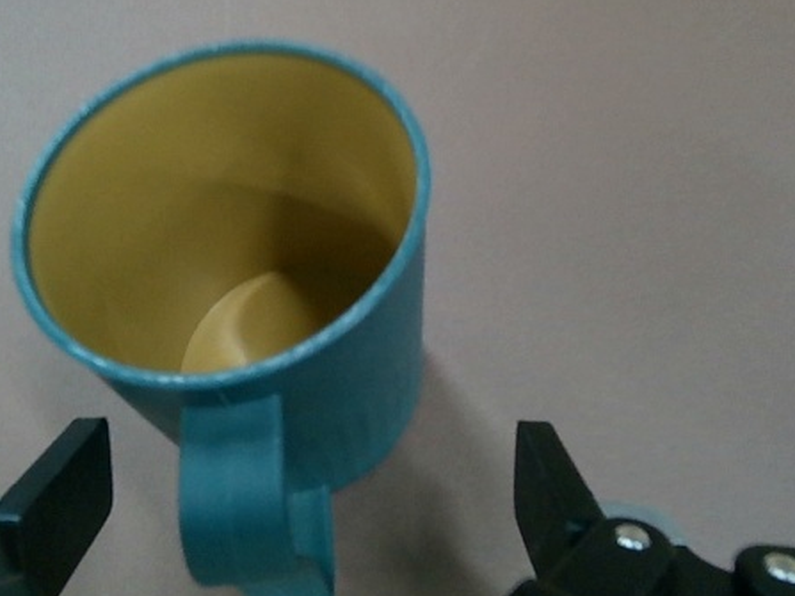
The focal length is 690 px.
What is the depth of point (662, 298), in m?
0.216
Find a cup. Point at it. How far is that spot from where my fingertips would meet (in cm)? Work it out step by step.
Where the fingertips would meet: pixel (312, 460), depth ≈ 16.4 cm
Cup: pixel (217, 249), depth ≈ 20.4 cm
Forward = object depth - fingertip depth = 20.4 - 16.4 = 4.0 cm
Right of the fingertips ≈ -3.0 cm
Down from the fingertips ≈ -4.7 cm
Straight-line distance = sqrt(forward^2 + right^2 + down^2) = sqrt(4.0^2 + (-3.0)^2 + (-4.7)^2) = 6.9 cm
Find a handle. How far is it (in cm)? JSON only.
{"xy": [253, 534], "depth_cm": 11.3}
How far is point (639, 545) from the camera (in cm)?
10.1
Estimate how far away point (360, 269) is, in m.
0.216
